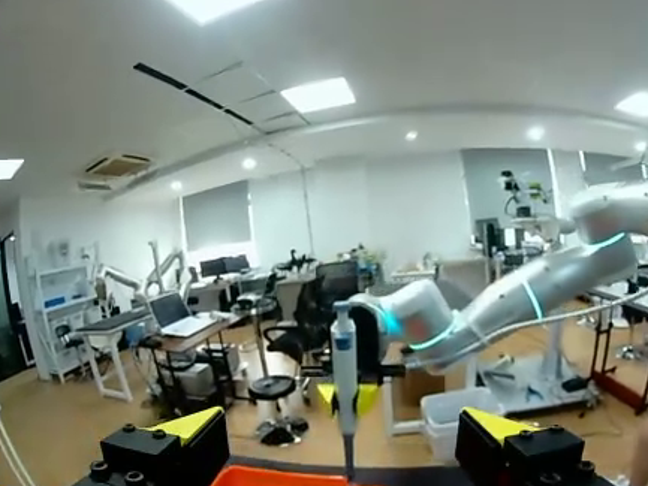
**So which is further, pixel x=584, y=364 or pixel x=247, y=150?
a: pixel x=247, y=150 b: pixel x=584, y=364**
a

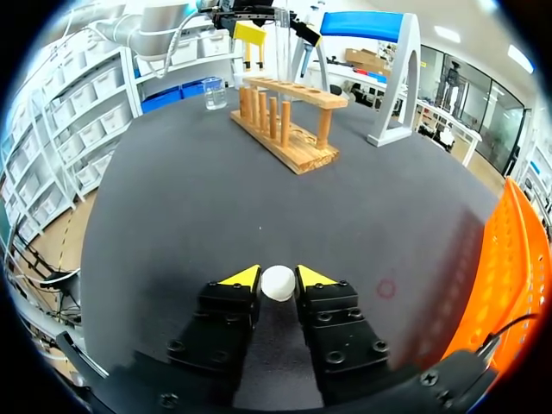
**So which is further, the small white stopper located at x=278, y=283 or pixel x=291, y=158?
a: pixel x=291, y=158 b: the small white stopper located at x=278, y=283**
a

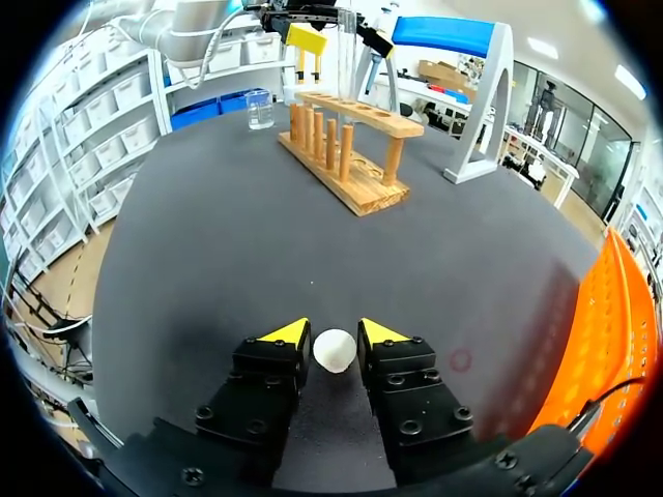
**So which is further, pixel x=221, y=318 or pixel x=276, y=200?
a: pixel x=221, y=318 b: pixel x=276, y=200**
b

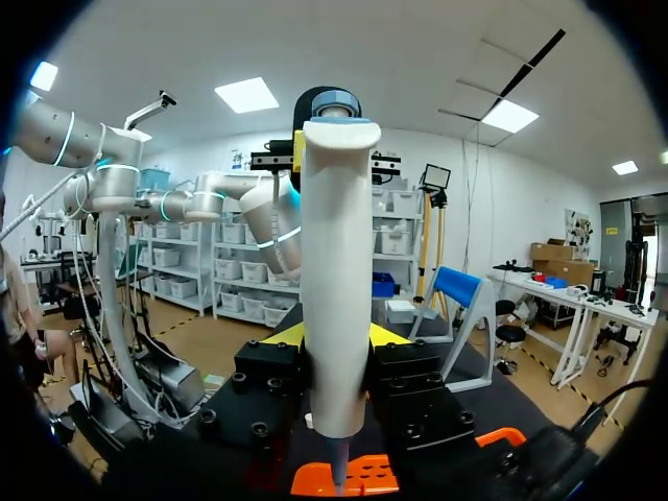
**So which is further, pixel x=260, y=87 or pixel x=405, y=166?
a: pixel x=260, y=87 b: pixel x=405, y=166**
b

